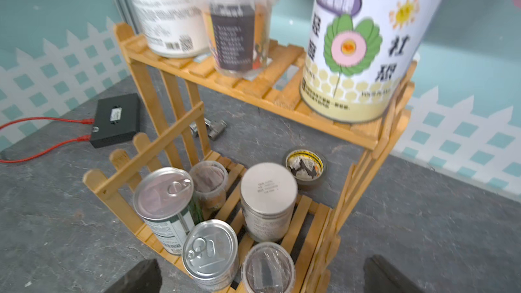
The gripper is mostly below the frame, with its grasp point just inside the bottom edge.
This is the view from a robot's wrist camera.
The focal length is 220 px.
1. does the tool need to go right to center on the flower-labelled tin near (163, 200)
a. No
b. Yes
a. No
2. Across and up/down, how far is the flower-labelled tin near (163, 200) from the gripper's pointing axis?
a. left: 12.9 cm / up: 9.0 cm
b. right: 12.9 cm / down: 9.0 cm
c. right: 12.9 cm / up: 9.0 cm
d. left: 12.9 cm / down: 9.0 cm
d. left: 12.9 cm / down: 9.0 cm
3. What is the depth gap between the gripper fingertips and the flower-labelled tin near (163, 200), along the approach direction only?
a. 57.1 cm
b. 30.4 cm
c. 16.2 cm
c. 16.2 cm
